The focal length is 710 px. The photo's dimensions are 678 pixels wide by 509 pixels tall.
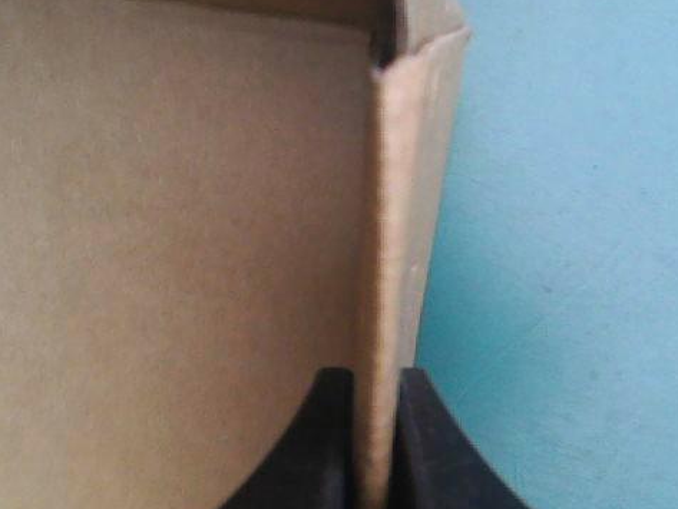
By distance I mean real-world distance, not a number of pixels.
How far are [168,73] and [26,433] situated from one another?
11.5 centimetres

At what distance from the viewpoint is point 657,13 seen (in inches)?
7.87

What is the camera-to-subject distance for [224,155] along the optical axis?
0.625 ft

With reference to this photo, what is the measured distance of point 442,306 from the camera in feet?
0.69

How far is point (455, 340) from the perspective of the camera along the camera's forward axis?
0.688 ft

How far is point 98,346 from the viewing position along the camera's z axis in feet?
0.68

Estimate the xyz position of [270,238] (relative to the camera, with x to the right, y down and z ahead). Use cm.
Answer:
(-1.9, -0.4, 19.3)

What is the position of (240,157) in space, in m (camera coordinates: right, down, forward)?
(-0.026, -0.026, 0.190)

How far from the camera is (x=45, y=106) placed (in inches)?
7.78

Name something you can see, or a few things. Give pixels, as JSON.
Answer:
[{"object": "thin wall", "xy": [393, 211]}]

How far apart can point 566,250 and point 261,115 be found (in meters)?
0.10

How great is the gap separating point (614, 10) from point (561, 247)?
70mm

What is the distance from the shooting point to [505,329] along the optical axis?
209mm

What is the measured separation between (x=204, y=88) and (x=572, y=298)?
4.73 inches

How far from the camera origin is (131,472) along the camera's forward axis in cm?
21.1
